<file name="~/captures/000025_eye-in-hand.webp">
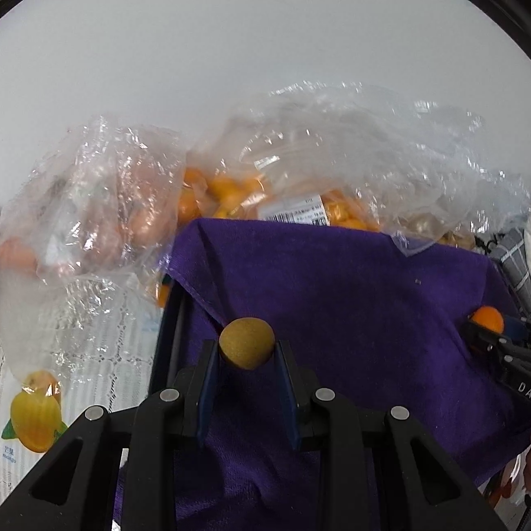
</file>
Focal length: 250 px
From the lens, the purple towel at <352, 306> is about 7.0 in away.
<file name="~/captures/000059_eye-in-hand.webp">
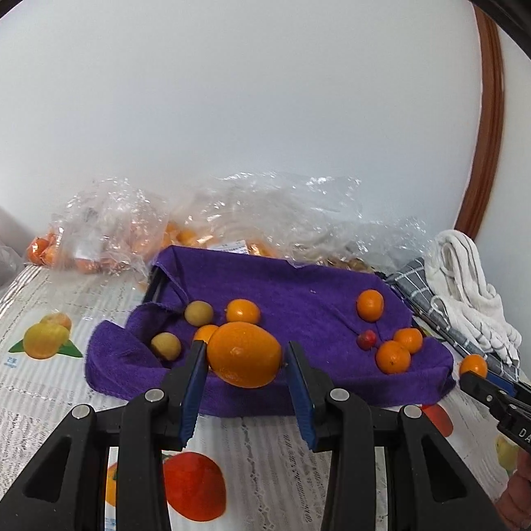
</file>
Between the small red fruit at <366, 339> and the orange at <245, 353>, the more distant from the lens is the small red fruit.
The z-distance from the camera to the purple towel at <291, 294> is 13.2 in.
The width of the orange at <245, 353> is 1.4 in.
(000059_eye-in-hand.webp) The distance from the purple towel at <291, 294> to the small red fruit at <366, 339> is 4.7 in.
